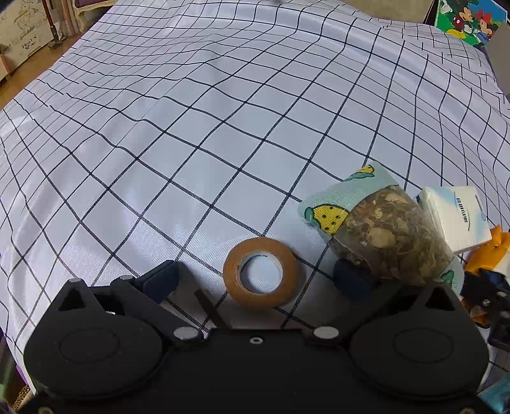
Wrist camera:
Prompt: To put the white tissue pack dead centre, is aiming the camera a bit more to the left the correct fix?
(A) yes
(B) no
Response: B

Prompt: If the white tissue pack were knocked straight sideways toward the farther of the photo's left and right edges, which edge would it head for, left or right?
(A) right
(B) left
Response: B

